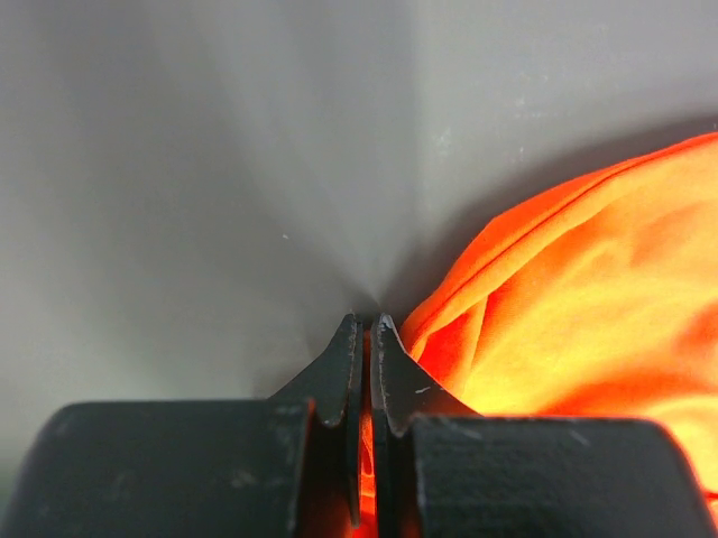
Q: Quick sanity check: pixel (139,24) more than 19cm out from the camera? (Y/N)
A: N
